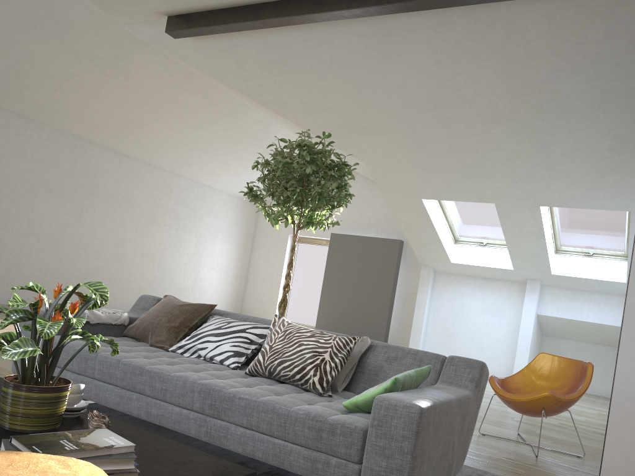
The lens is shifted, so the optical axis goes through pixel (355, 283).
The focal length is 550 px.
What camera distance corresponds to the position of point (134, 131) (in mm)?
8938

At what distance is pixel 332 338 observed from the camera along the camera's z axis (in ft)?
9.24

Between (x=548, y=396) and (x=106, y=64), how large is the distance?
6798 mm

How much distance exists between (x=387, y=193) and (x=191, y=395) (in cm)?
590

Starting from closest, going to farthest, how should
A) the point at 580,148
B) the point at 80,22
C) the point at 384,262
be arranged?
1. the point at 580,148
2. the point at 80,22
3. the point at 384,262

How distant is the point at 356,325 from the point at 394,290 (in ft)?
3.41

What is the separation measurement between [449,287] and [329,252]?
297cm

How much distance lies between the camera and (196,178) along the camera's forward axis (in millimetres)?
11024

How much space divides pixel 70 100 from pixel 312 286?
19.9 ft

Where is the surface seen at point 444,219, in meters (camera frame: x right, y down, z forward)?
(1.42, -1.03, 8.76)

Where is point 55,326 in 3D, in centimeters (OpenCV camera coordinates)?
(-91, 13, 166)

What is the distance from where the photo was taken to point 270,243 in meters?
12.7

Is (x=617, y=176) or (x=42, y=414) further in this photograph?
(x=617, y=176)

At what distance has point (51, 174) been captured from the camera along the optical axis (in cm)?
850

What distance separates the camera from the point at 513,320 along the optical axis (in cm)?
915

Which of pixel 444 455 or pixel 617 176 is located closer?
pixel 444 455

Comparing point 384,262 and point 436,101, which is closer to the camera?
point 436,101

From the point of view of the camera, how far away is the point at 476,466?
11.2 ft

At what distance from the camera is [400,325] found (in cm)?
1099

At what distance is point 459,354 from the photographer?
9513mm

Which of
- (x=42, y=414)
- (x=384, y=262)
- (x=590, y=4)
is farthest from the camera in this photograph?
(x=384, y=262)

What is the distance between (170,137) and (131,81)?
1687 millimetres

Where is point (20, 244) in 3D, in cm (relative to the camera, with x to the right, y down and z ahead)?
(-501, -59, 822)
